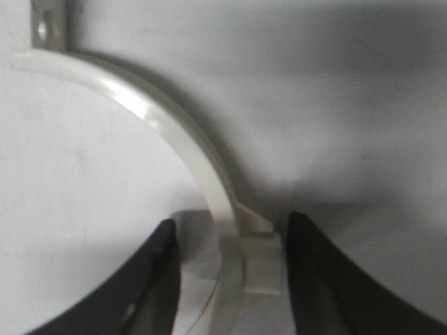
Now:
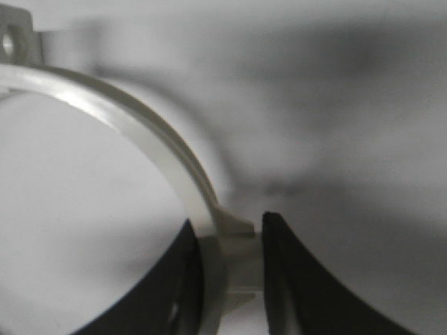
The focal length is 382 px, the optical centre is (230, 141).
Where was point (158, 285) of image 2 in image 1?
on the gripper
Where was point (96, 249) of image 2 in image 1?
out of view
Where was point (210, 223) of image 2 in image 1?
moved
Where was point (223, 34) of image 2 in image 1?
out of view
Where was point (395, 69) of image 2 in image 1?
out of view
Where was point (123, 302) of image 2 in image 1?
on the gripper
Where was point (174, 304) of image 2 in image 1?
on the gripper
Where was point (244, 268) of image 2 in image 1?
moved
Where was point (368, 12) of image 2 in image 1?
out of view
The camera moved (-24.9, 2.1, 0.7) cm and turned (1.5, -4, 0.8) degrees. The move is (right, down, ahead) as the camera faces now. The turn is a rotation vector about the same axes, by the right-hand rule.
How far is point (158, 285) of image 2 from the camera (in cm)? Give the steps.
Same point in image 1: it moves with the camera, so can't triangulate
Depth by eye ≈ 7.7 cm
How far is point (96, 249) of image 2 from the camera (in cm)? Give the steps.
Same point in image 1: out of view, so can't triangulate
Depth by eye ≈ 14.7 cm
